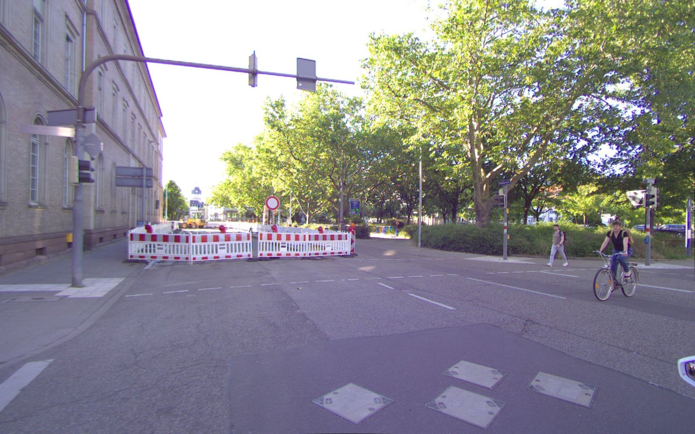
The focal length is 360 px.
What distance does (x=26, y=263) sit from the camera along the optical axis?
412 inches

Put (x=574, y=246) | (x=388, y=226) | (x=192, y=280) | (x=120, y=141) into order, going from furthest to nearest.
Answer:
(x=388, y=226) → (x=120, y=141) → (x=574, y=246) → (x=192, y=280)

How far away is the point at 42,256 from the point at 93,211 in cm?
567

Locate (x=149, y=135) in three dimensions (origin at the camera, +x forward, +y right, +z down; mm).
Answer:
(37205, -20965, -8483)

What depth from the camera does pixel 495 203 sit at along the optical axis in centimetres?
1660

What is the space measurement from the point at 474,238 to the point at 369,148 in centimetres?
1431

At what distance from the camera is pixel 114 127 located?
21102 millimetres

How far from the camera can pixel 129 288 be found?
27.4 ft

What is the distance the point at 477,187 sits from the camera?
64.6ft

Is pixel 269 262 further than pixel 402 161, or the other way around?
pixel 402 161

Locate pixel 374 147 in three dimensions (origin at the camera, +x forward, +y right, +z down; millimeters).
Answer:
(30440, 2048, -5940)

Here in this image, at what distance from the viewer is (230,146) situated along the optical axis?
77.4m

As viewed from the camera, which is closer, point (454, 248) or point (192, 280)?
point (192, 280)

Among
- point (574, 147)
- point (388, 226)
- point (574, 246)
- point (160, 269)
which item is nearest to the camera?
point (160, 269)

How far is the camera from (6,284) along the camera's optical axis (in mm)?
8209

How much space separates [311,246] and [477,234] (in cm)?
965

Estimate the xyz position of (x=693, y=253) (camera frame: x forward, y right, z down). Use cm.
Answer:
(1888, 1816, 172)

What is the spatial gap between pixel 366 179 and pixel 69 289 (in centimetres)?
3441

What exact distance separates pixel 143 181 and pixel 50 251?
829 cm

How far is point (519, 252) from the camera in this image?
17.3 metres

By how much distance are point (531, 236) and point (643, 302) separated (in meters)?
12.4

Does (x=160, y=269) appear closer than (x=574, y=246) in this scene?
Yes

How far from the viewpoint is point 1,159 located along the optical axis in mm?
9264
